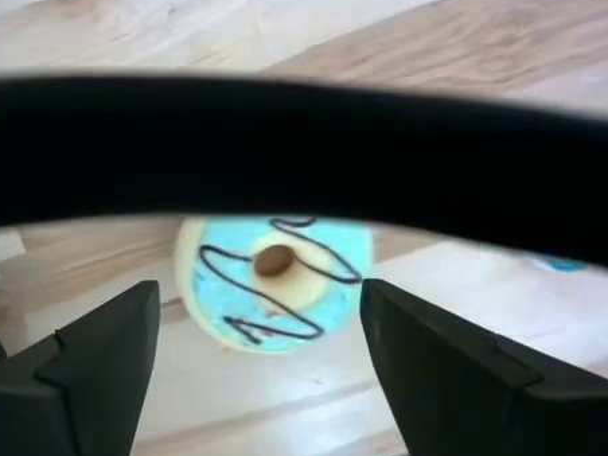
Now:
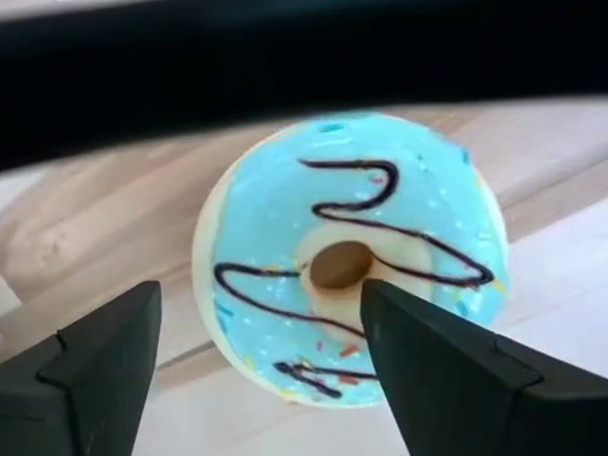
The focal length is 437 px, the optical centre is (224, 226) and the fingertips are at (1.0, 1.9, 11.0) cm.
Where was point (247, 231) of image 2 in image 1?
[226, 227]
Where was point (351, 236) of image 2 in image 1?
[287, 242]
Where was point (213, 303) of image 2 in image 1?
[192, 270]
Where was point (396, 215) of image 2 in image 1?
[317, 234]
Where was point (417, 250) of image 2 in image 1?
[324, 257]
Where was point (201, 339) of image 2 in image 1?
[174, 295]
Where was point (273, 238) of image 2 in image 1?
[241, 235]
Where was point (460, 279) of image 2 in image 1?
[343, 278]
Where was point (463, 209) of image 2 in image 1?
[354, 237]
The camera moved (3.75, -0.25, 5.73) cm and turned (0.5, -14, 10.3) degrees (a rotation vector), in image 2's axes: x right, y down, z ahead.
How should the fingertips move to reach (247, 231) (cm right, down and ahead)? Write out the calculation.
Match in image 1: (226, 227)
Lens distortion: small
Corrected for the turn = (226, 227) rotated by (-0.5, 14, -10.3) degrees = (335, 221)
Parallax in x = 335 - 247 = 88 px
Pixels from centre = 335 - 224 = 111 px
Depth = (focal length * move right - pixels from centre * move ahead) / parallax = (437 * 3.75 - 111 * 5.73) / 88 = (1638.75 - 636.03) / 88 = 1002.72 / 88 = 11.4 cm
Right of the camera = (x - centre x) * depth / focal length = (247 - 224) * 11.4 / 437 = 0.6 cm
Down from the camera = (y - centre y) * depth / focal length = (231 - 226) * 11.4 / 437 = 0.1 cm
Offset = (right, down, depth) - fingertips = (0.6, 0.1, 11.4) - (1.0, 1.9, 11.0) = (-0.4, -1.8, 0.4) cm
Between the fingers? maybe
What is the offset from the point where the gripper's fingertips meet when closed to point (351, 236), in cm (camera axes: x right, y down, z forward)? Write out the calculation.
Match in image 1: (287, 242)
Lens distortion: small
Corrected for the turn = (287, 242) rotated by (-0.5, 14, -10.3) degrees = (404, 225)
Parallax in x = 404 - 351 = 53 px
Pixels from centre = 404 - 224 = 180 px
Depth = (focal length * move right - pixels from centre * move ahead) / parallax = (437 * 3.75 - 180 * 5.73) / 53 = (1638.75 - 1031.4) / 53 = 607.35 / 53 = 11.5 cm
Right of the camera = (x - centre x) * depth / focal length = (351 - 224) * 11.5 / 437 = 3.3 cm
Down from the camera = (y - centre y) * depth / focal length = (236 - 226) * 11.5 / 437 = 0.3 cm
Offset = (right, down, depth) - fingertips = (3.3, 0.3, 11.5) - (1.0, 1.9, 11.0) = (2.3, -1.6, 0.5) cm
Between the fingers? maybe
